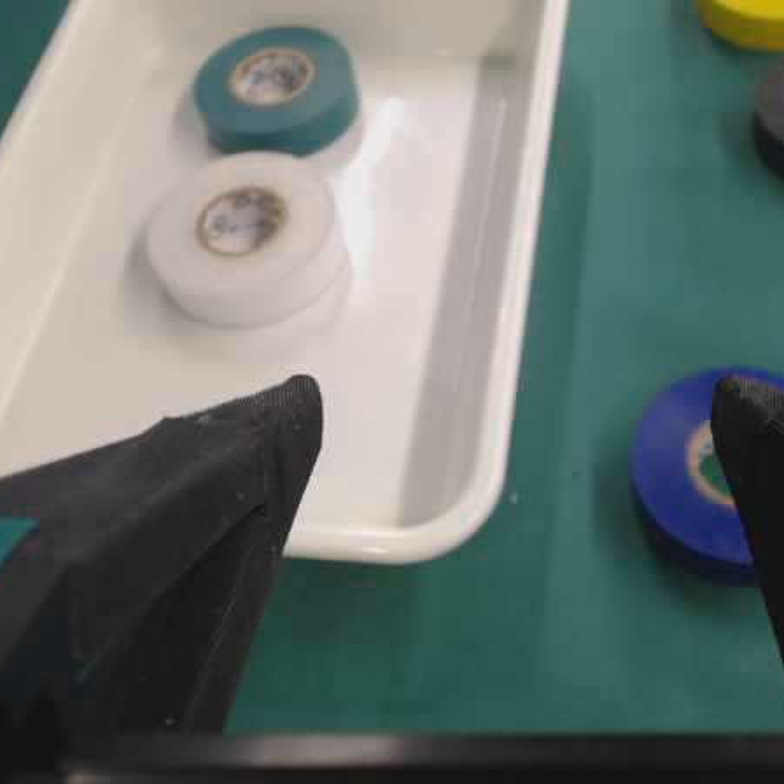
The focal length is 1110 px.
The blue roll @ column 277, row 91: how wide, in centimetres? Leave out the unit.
7.3
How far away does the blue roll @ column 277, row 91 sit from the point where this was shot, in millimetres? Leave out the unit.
503
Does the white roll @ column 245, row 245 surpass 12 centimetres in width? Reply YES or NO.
NO
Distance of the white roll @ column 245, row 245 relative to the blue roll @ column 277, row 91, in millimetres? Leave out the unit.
92
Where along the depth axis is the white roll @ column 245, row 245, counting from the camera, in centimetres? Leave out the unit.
45.0
